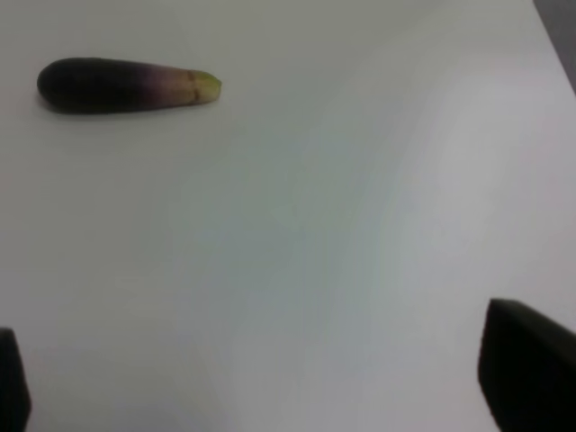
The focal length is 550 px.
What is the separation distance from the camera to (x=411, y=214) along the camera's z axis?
452 mm

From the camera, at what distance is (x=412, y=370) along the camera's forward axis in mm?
379

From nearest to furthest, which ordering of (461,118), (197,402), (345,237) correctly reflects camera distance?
(197,402), (345,237), (461,118)

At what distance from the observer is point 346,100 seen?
0.522m

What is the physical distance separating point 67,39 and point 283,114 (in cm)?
23.3

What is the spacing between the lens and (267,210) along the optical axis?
448 millimetres

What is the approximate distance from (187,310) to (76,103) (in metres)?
0.214

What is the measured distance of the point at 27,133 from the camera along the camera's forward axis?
1.572 ft

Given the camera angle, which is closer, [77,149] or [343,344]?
[343,344]

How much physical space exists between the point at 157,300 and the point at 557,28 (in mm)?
555

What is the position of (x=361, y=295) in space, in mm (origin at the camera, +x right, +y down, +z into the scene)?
(50, 51, 409)

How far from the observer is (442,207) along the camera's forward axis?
458 millimetres

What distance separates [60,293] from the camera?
398 millimetres

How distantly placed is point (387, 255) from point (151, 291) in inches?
7.09

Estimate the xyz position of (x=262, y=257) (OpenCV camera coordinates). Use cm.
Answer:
(-2.4, 2.3, 42.3)

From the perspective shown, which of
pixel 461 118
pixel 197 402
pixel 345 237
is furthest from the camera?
pixel 461 118

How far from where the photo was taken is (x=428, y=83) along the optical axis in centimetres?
54.0

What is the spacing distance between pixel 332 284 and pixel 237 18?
323mm

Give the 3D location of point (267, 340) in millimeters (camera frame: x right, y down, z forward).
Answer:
(-18, 79, 386)

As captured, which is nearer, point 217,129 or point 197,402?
point 197,402

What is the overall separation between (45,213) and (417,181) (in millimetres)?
303

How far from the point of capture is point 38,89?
0.478 meters
